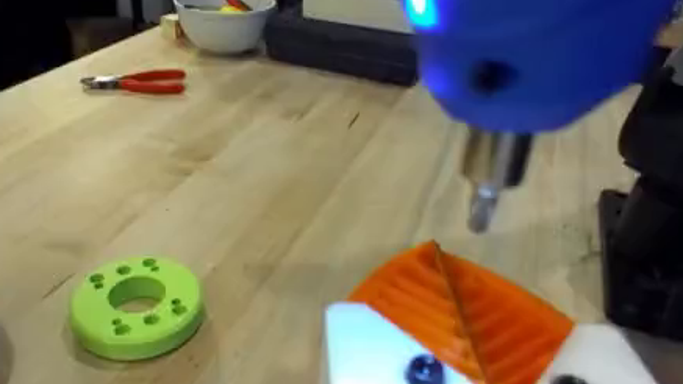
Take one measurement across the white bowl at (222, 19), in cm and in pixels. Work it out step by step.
Actual size ≈ 12.5 cm
Opposite edges: (178, 21), (264, 21)
Size in pixels = 264 - 178 = 86 px
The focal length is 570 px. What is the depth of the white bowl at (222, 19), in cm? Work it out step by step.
Distance from the camera = focal length · actual size / size in pixels = 570 · 12.5 / 86 = 82.8 cm
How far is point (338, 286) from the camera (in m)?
0.434
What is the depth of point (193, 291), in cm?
39.1
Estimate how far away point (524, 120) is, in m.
0.083
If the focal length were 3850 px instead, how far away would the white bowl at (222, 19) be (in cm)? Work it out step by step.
Distance from the camera = focal length · actual size / size in pixels = 3850 · 12.5 / 86 = 559.6 cm
